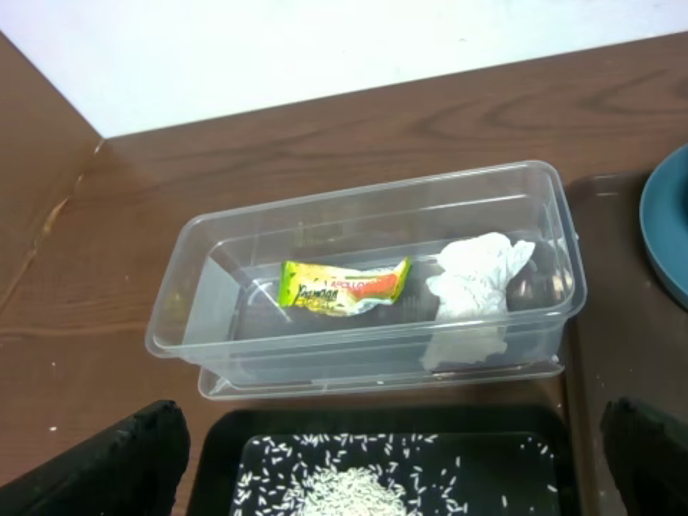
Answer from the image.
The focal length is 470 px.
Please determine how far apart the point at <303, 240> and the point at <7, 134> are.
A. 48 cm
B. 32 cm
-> A
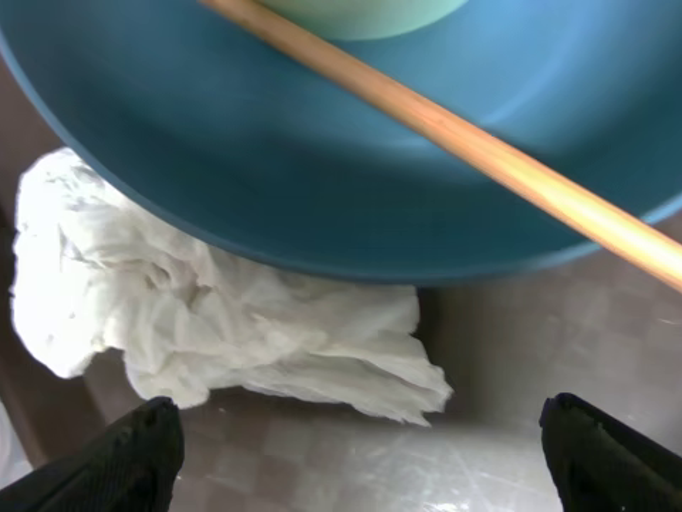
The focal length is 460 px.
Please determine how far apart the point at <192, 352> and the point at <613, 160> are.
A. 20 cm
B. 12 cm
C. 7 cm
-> B
